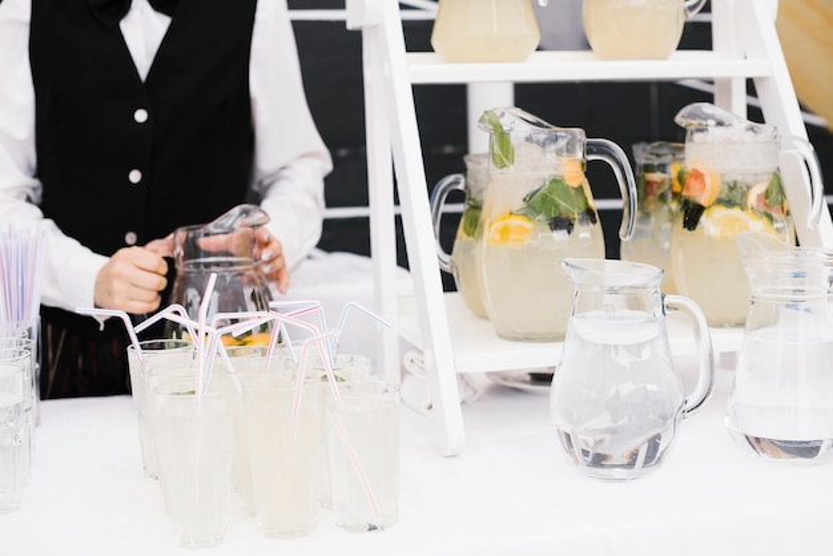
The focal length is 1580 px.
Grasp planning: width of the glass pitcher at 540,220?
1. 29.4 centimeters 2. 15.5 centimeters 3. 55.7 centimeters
2. 15.5 centimeters
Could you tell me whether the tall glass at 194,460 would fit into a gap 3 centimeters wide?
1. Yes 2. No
2. No
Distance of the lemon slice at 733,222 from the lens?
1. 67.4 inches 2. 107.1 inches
1. 67.4 inches
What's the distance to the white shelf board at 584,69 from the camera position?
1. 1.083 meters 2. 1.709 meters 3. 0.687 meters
2. 1.709 meters
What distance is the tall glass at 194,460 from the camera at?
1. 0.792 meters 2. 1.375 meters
2. 1.375 meters
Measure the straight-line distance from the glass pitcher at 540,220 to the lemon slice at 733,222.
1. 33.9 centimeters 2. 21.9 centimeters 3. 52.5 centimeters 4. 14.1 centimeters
2. 21.9 centimeters
